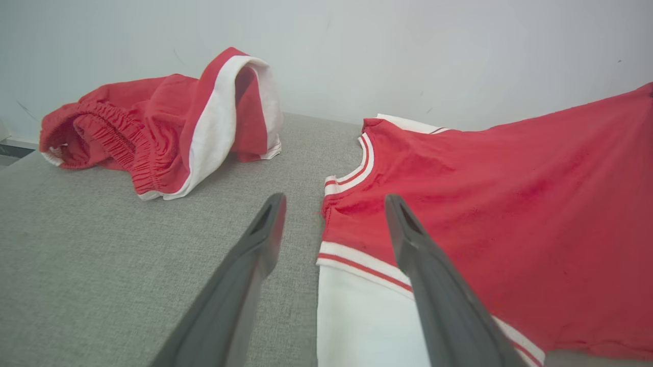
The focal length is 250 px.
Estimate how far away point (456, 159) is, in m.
0.31
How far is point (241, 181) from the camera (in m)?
0.24
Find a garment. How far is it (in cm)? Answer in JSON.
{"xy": [157, 128], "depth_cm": 20.5}
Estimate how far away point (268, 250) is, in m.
0.08
